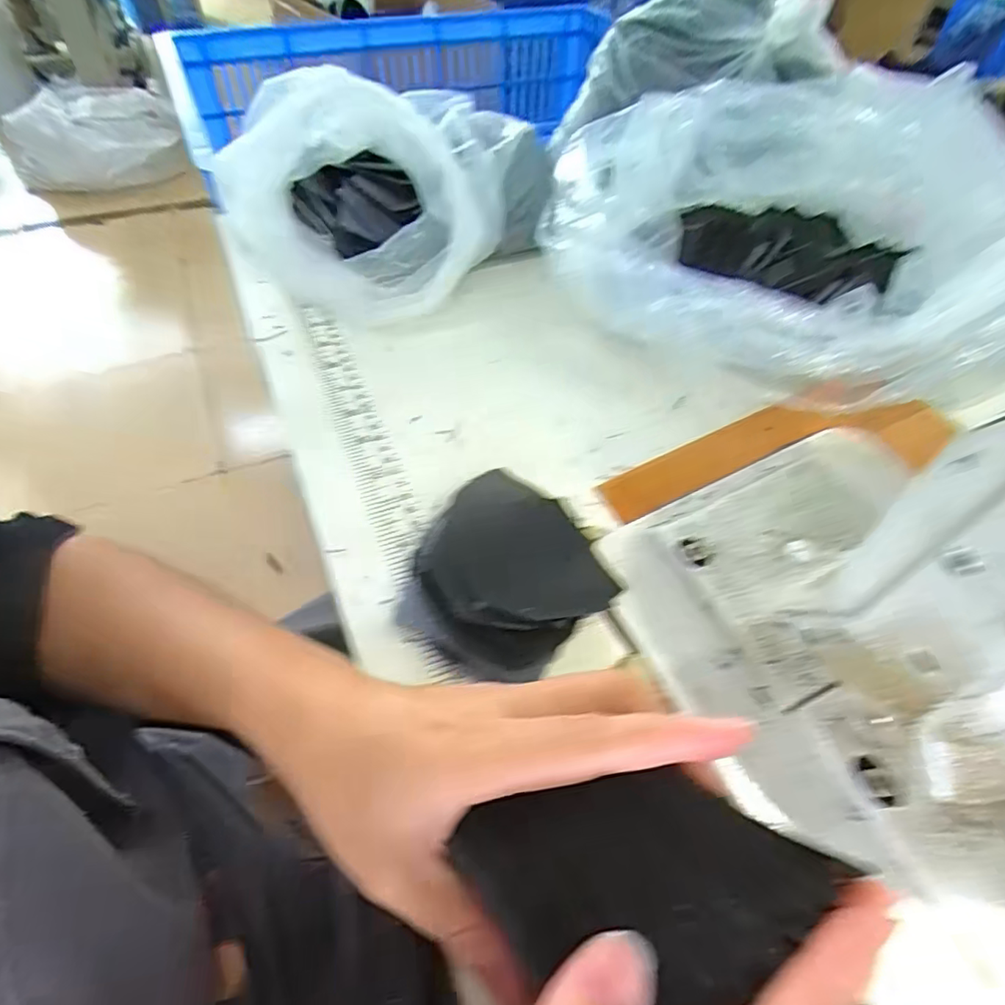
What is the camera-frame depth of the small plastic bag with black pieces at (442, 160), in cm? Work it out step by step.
Edge pixels: (216, 189), (550, 189)
True size parallel to the image plane ≈ 26.0 cm
Apparent size = 550 − 216 = 334 px
Focal length ≈ 570 px
Distance from the camera = focal length × true size / apparent size = 570 × 26.0 / 334 = 44.4 cm
